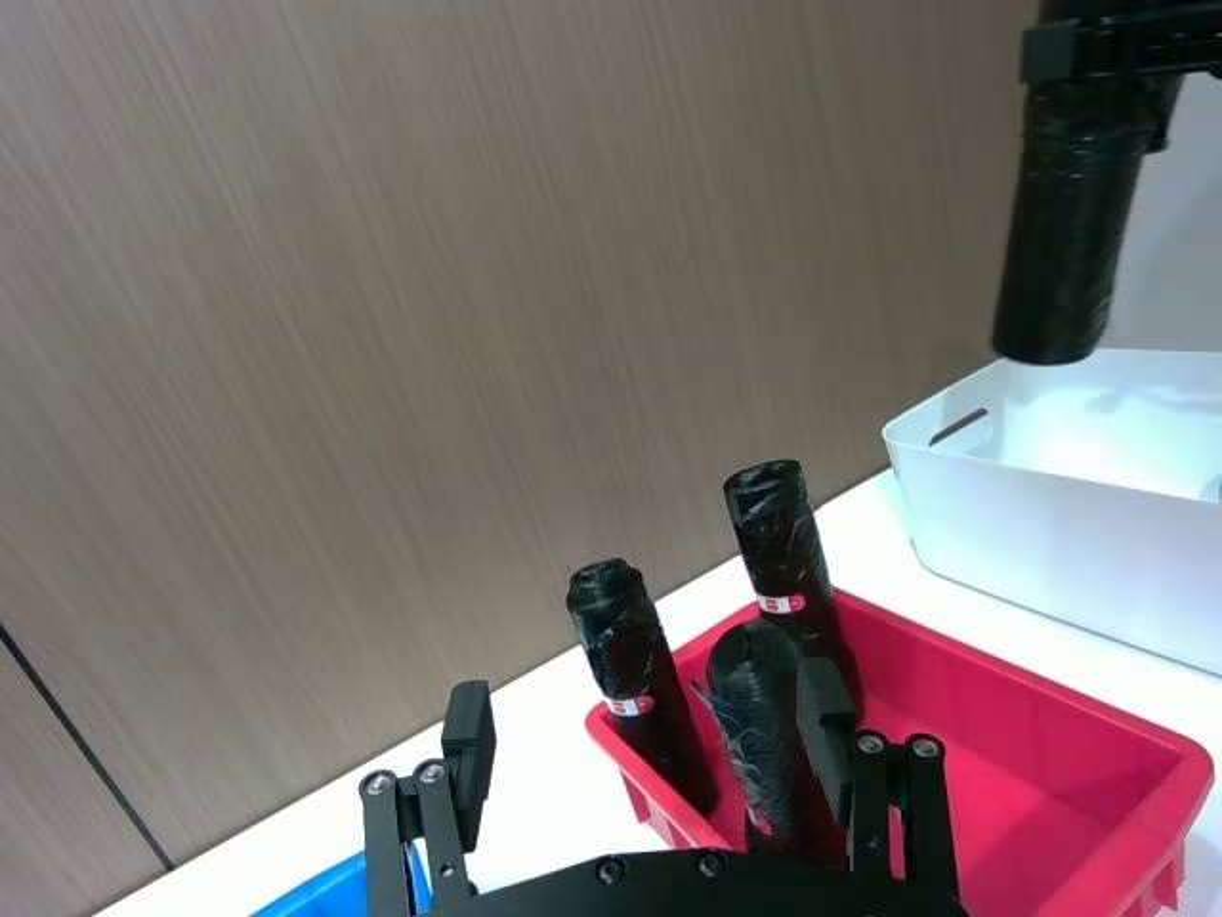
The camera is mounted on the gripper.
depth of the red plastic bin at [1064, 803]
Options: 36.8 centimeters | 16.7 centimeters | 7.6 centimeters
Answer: 36.8 centimeters
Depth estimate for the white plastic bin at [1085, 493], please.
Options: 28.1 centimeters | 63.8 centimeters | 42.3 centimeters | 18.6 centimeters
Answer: 42.3 centimeters
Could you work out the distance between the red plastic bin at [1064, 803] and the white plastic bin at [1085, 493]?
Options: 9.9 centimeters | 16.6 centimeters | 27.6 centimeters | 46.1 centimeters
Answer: 16.6 centimeters
